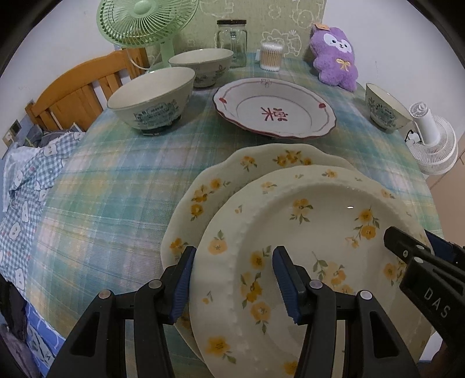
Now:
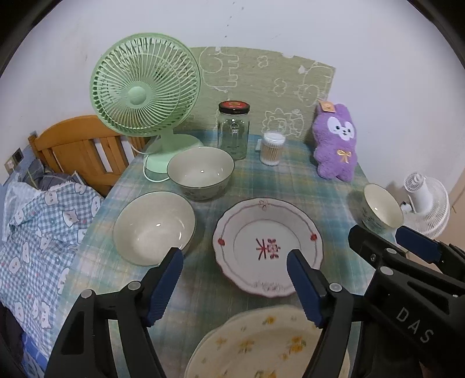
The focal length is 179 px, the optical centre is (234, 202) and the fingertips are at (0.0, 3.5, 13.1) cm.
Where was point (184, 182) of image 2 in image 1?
[185, 62]
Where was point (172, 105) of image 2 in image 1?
[174, 12]
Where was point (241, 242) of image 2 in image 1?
[244, 108]
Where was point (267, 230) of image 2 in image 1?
[272, 102]
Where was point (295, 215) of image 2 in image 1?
[300, 91]
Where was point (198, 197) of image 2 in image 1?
[199, 79]
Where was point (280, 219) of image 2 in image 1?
[284, 95]
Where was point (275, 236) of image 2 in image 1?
[281, 107]
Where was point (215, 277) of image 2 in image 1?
[216, 136]
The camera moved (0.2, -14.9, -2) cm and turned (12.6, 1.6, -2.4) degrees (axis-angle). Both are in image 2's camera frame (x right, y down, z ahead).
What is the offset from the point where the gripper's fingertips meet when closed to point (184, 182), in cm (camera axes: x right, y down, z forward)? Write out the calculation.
Same point in image 1: (185, 62)
Lens distortion: too large to triangulate
Estimated depth ≈ 34.0 cm
Right of the camera ≈ -9.8 cm
Down from the camera ≈ -4.0 cm
Offset = (right, down, depth) - fingertips = (-9.8, -4.0, 34.0) - (0.0, 3.5, 13.1) = (-9.8, -7.5, 20.9) cm
Would the fingertips close on that exact spot? no
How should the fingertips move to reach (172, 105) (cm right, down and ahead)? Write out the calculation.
Same point in image 1: (174, 12)
Lens distortion: too large to triangulate
Estimated depth ≈ 26.4 cm
Right of the camera ≈ -10.8 cm
Down from the camera ≈ -16.8 cm
Offset = (right, down, depth) - fingertips = (-10.8, -16.8, 26.4) - (0.0, 3.5, 13.1) = (-10.8, -20.3, 13.3) cm
Would the fingertips close on that exact spot? no
